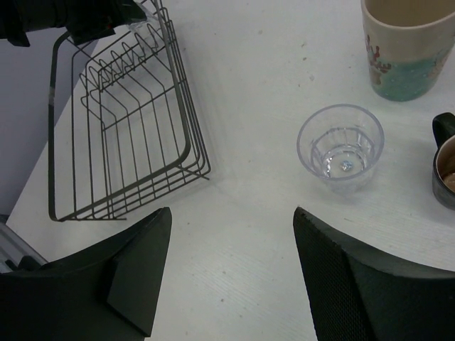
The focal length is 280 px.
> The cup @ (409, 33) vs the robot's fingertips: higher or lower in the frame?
higher
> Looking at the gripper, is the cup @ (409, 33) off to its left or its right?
right
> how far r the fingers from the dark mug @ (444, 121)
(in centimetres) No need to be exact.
25
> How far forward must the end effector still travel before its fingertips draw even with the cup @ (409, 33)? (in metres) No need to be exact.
0.17
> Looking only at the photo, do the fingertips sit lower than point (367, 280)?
no
